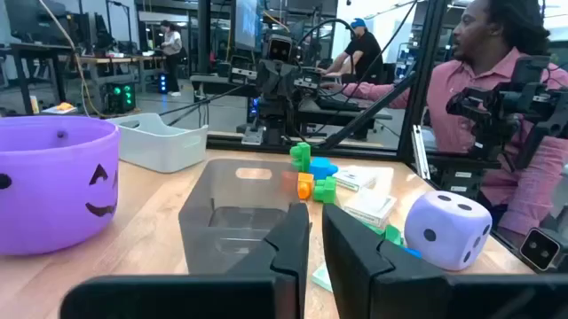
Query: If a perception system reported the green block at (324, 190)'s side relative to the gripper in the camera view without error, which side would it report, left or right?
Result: right
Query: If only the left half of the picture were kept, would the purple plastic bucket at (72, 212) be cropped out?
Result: no
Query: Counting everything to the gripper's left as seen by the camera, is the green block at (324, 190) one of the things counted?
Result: no
